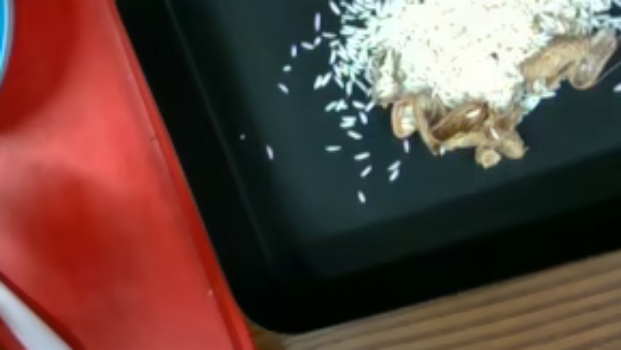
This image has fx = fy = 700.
Please tell me the depth of pixel <331, 217> as seen from the camera. No need to be exact.
Answer:
I'd say 0.34 m.
Depth estimate for pixel <104, 127>, please. No need to be exact.
Answer:
Maybe 0.34 m.
How far is pixel <16, 7> away from pixel <331, 217>? No need to be exact.
Answer:
0.19 m or so.
What's the depth to pixel <16, 7>? No need to be exact.
Answer:
0.34 m, roughly.
Is the camera more than 0.24 m away from pixel <237, 209>?
Answer:
yes
From the camera, how far is pixel <13, 336>? No need to be exact.
Answer:
Roughly 0.38 m.
